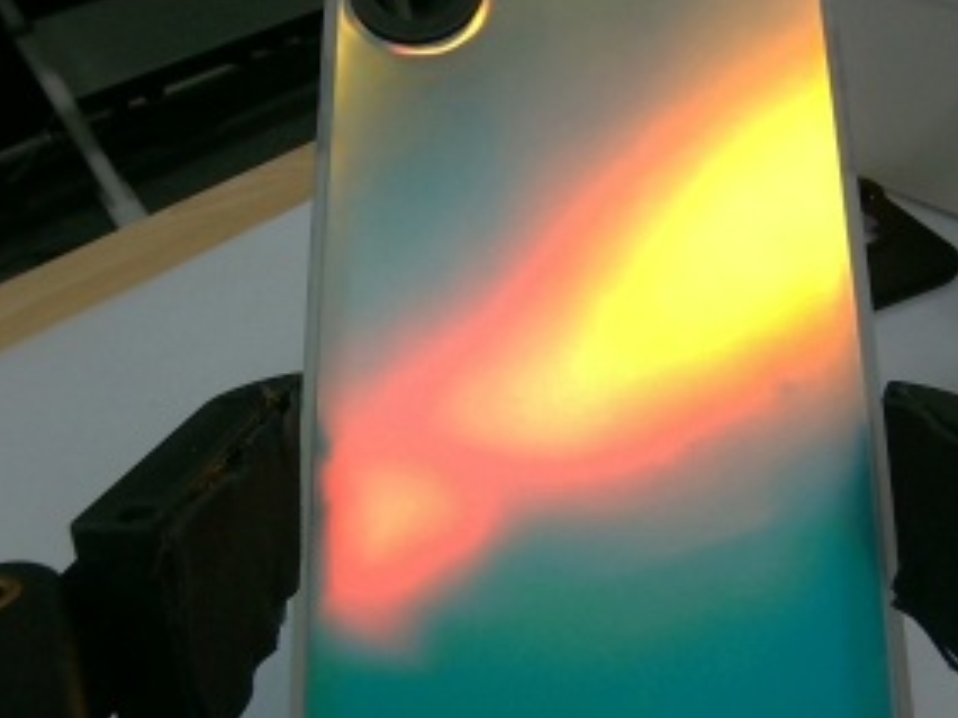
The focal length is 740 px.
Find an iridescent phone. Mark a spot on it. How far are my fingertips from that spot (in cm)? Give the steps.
Where the fingertips would meet: at (585, 447), depth ≈ 11.4 cm
Iridescent phone: at (595, 578), depth ≈ 8.3 cm
Ahead = object depth − fingertip depth = 8.3 − 11.4 = -3.1 cm
Right of the fingertips ≈ -0.1 cm
Down from the fingertips ≈ 1.3 cm
Distance = √(ahead² + right² + down²) = √((-3.1)² + (-0.1)² + 1.3²) = 3.4 cm
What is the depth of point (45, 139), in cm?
175.0
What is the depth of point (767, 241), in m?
0.086
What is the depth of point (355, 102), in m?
0.088
